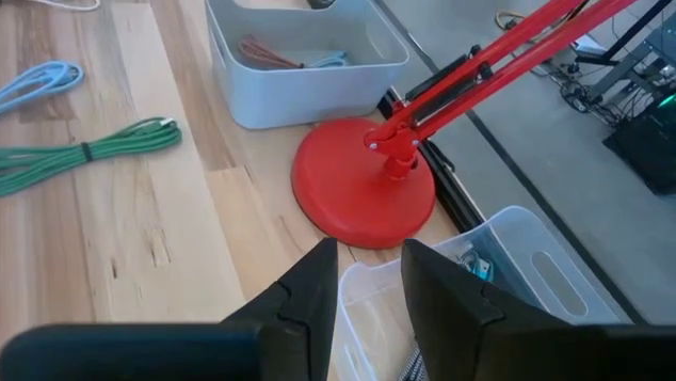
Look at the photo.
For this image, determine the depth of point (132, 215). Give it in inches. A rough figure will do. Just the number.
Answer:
11
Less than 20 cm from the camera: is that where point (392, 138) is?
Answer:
no
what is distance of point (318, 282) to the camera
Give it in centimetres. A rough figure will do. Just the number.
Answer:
7
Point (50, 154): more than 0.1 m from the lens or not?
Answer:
yes
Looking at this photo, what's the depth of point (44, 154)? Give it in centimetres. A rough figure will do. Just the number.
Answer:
28
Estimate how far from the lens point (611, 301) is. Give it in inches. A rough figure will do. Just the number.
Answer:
65
